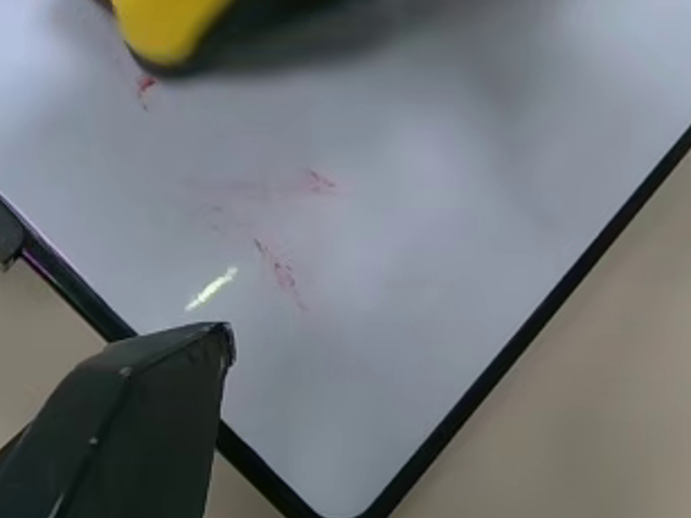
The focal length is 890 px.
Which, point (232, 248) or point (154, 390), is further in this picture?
point (232, 248)

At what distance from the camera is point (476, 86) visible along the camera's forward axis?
0.736 ft

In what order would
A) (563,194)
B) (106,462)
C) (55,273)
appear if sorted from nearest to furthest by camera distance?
(106,462) < (55,273) < (563,194)

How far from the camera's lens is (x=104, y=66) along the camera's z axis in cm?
19.7

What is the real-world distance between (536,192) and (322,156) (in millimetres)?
57

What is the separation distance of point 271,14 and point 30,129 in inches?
2.14

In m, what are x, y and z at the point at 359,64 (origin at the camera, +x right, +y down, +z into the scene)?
(0.004, -0.047, 0.215)

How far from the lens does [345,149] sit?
8.28 inches

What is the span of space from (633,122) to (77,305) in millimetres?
150

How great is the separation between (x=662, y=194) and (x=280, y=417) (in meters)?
0.128

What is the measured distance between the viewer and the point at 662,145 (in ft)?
0.791

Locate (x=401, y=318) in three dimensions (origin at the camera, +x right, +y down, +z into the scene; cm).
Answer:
(1.3, 1.4, 20.7)

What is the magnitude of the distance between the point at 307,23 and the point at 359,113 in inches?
0.96

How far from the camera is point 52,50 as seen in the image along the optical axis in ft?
0.637

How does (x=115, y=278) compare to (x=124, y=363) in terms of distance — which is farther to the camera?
(x=115, y=278)

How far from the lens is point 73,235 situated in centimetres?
18.8

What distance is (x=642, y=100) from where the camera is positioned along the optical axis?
0.242 meters

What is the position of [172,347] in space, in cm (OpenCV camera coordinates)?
(-1.7, 0.9, 9.1)

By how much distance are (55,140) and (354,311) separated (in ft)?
0.238

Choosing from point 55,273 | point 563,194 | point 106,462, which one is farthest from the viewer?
point 563,194

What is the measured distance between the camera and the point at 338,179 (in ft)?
0.683

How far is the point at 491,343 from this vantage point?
0.213 metres

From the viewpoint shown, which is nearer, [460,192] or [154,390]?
[154,390]
